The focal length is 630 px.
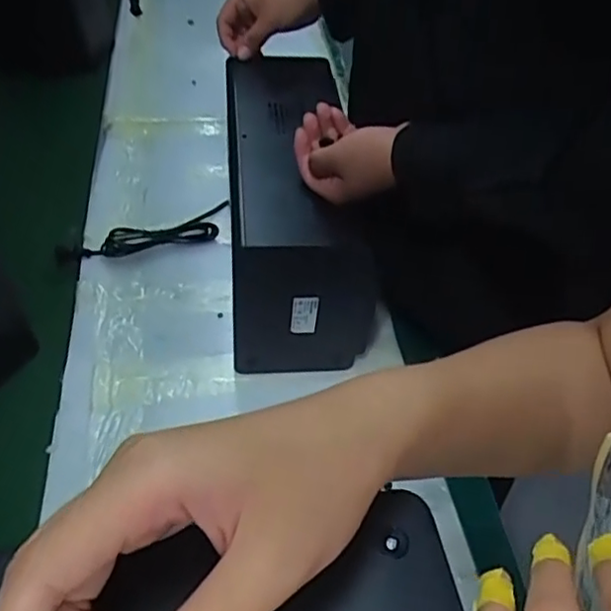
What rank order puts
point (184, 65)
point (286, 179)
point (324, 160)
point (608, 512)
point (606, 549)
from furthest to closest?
point (184, 65) → point (286, 179) → point (324, 160) → point (608, 512) → point (606, 549)

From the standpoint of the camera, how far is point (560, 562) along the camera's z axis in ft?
0.728

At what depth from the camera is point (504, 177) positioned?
17.86 inches

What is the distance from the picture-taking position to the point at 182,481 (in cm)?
17.9

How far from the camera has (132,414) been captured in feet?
2.159

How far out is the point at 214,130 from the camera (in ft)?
3.166

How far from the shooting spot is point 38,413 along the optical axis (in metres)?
0.673

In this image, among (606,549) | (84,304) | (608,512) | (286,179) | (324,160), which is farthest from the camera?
(84,304)

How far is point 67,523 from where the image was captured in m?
0.169

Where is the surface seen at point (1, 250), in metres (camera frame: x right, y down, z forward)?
(-0.317, -0.057, 0.662)

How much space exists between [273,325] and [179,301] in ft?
0.569

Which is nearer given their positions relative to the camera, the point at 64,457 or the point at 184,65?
the point at 64,457

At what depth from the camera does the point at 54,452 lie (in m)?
0.621

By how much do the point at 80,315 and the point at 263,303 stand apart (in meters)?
0.259

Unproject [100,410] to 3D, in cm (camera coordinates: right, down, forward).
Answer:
(-21.3, 10.9, 65.9)

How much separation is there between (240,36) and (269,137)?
0.629ft

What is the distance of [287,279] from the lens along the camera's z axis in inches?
23.57

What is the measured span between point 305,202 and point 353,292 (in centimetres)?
9.9

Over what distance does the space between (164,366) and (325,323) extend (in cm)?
19.0

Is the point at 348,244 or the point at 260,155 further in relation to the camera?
the point at 260,155

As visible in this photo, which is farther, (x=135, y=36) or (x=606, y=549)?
(x=135, y=36)

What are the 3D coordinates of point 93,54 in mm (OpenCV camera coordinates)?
(-377, -445, 1128)

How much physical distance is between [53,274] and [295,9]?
1.430ft
